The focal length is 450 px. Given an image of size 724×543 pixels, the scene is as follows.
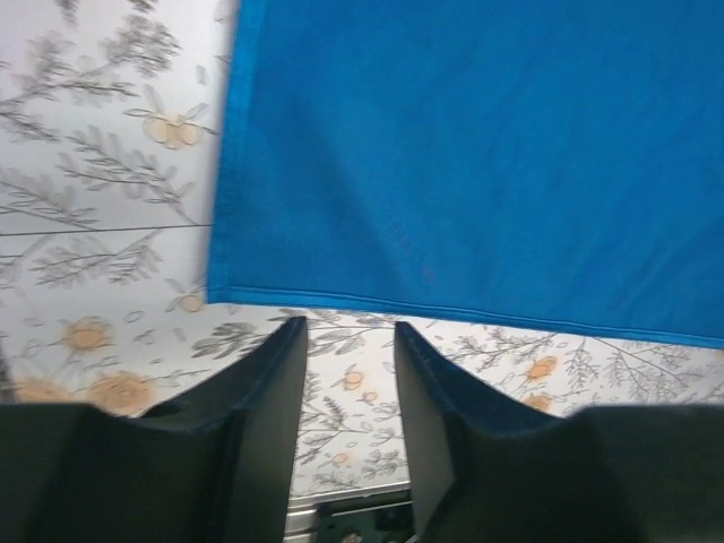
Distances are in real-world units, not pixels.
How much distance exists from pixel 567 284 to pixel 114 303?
9.22 inches

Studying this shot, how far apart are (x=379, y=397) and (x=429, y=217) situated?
11.7cm

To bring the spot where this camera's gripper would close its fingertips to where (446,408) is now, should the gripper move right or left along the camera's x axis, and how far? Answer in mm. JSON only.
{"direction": "right", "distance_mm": 17}

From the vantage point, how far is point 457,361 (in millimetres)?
266

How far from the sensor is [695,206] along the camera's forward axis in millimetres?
245

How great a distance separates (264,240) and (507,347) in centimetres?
16.5

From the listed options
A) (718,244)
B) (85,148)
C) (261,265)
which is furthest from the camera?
(718,244)

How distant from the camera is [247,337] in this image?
0.219 meters

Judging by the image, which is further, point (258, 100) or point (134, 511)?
point (258, 100)

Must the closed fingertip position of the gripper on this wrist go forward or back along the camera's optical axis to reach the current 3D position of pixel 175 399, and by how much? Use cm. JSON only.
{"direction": "back", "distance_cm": 6.9}

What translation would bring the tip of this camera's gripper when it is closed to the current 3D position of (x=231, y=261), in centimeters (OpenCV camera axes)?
(-5.1, -2.4, 4.2)

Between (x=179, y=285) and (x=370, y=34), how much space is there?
5.08 inches

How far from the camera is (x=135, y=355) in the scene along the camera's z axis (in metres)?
0.208

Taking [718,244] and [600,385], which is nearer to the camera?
[718,244]

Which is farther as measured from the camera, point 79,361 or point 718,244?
point 718,244

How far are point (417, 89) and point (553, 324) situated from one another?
166mm

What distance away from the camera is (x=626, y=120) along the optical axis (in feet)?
0.677

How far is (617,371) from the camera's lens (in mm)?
313

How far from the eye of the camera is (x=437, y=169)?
0.642ft

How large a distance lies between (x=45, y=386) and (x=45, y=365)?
1.2 centimetres

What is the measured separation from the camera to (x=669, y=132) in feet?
0.709

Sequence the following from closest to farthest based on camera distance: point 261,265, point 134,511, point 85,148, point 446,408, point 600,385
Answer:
point 134,511 → point 446,408 → point 85,148 → point 261,265 → point 600,385

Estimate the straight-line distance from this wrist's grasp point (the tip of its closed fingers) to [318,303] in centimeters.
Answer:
6.6

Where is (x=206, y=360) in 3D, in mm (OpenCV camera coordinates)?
(-73, 42, 220)

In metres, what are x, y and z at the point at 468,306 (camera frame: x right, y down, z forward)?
(0.063, 0.016, 0.240)

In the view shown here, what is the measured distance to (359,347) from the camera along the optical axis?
9.46 inches

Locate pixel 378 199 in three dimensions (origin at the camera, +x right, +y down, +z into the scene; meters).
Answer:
(0.011, -0.033, 0.196)
